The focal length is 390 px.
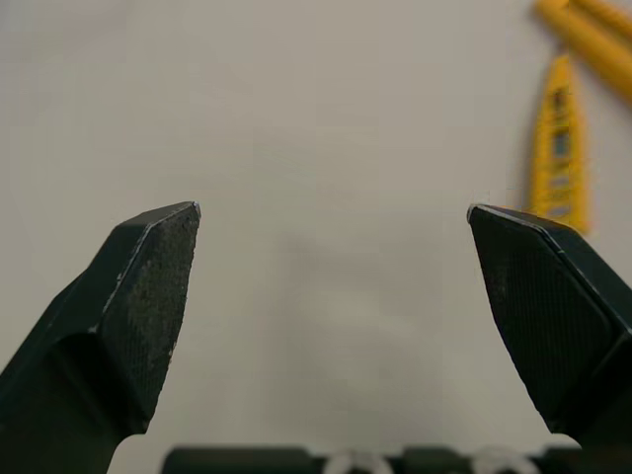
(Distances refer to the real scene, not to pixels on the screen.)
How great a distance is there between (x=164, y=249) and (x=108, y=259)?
1.3 centimetres

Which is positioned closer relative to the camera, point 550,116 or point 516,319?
point 516,319

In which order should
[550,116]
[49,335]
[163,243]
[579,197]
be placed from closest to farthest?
1. [49,335]
2. [163,243]
3. [579,197]
4. [550,116]

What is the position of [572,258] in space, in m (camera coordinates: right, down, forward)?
(0.043, 0.004, 0.064)

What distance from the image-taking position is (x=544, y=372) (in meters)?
0.07

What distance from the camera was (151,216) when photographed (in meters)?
0.08

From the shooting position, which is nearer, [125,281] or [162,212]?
[125,281]

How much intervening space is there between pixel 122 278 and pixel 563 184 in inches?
6.64

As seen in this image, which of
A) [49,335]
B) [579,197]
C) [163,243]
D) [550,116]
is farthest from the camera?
[550,116]

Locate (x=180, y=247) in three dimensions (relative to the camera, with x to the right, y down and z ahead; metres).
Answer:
(-0.030, 0.002, 0.086)

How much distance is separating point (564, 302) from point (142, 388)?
0.07m

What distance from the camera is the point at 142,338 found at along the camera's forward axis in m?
0.07

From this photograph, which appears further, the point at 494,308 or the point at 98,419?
the point at 494,308

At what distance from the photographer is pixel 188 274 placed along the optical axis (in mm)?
92

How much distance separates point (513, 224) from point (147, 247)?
7.0cm

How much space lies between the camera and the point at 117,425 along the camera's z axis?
0.07m

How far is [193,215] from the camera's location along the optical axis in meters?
0.10

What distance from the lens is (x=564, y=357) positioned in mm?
64

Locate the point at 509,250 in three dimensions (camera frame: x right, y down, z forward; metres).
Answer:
(0.040, 0.003, 0.080)

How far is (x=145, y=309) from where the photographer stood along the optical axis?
67 millimetres

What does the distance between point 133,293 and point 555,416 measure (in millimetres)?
74

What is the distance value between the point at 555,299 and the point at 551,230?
13mm

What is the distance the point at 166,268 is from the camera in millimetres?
76
